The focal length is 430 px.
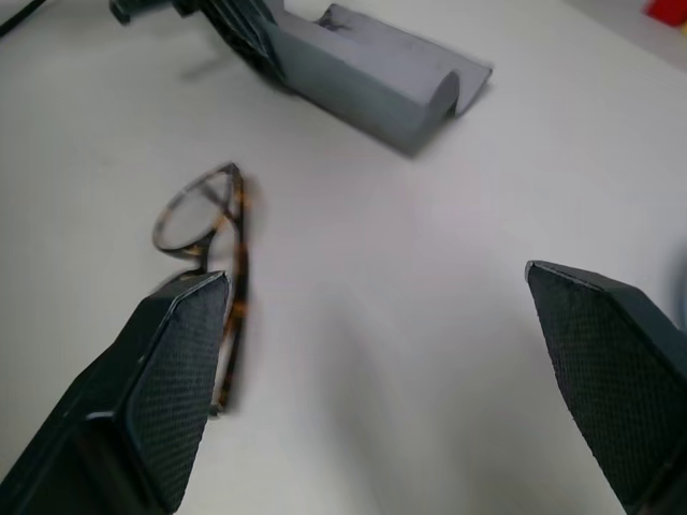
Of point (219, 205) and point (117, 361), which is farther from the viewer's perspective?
point (219, 205)

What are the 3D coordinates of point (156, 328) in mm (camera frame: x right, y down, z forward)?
(-29, 11, 67)

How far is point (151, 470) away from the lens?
0.202 feet

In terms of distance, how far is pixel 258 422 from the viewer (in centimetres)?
16.7

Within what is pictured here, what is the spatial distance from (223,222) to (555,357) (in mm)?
176

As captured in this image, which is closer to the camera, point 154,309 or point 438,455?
point 154,309

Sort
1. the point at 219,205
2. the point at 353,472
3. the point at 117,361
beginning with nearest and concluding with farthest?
the point at 117,361 → the point at 353,472 → the point at 219,205

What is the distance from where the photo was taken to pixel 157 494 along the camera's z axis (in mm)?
63

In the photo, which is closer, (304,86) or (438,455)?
(438,455)

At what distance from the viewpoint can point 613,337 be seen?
0.229ft

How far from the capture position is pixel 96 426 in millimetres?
55

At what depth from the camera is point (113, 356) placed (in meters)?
0.06

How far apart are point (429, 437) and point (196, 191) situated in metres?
0.17

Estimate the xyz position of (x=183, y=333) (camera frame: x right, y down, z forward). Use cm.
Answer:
(-2.7, 1.3, 7.3)

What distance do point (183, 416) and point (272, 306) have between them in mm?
126

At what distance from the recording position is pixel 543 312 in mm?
94

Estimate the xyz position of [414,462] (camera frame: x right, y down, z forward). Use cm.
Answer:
(2.9, 7.9, 16.2)

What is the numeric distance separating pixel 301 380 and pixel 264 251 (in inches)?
2.74

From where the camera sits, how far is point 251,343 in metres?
0.19

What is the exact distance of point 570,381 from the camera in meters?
0.08

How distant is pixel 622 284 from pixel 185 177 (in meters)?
0.22

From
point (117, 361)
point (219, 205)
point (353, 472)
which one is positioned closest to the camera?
point (117, 361)
